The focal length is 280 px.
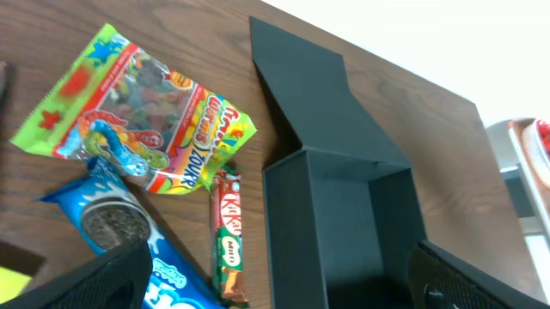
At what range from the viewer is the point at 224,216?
0.273 m

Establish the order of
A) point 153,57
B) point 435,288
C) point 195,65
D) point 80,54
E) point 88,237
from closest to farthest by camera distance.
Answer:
1. point 435,288
2. point 88,237
3. point 80,54
4. point 153,57
5. point 195,65

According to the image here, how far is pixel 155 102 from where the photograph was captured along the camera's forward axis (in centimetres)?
26.9

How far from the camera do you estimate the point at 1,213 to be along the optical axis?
0.199m

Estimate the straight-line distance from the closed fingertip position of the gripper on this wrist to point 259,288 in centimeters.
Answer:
22.5

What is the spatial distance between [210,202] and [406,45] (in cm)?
54.9

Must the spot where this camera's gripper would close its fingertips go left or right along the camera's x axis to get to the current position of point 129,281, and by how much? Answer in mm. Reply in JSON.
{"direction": "left", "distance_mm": 44}

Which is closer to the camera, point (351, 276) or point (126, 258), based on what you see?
point (126, 258)

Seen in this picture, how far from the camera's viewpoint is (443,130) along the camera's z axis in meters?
0.696

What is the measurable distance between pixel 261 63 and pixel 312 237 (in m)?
0.256

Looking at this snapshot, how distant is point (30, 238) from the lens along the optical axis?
0.203 m

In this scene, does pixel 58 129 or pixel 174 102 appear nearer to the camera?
pixel 58 129

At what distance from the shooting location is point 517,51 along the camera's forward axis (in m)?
0.672

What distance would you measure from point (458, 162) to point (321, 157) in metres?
0.553

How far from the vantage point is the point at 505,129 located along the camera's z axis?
3.546 ft

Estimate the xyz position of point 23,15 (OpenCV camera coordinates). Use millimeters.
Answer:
(-226, -124, 247)

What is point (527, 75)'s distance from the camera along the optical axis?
774mm

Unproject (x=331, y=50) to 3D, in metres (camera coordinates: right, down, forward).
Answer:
(0.101, -0.195, 0.518)

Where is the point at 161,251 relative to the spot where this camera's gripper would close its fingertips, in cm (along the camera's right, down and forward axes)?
(-8.9, 4.1, 11.9)

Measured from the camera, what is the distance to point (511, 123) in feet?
3.512

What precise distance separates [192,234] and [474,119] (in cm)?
93.5

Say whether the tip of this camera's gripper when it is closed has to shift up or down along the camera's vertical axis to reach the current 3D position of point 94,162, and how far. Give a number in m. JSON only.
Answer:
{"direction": "up", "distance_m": 0.028}

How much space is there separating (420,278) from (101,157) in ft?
0.756

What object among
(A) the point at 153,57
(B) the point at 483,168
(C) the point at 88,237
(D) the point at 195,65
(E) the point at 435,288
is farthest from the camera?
(B) the point at 483,168

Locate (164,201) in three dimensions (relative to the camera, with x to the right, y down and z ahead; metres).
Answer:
(-0.107, 0.044, 0.265)

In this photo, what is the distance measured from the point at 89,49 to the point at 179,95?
8.7 cm

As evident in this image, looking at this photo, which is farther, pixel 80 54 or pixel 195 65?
pixel 195 65
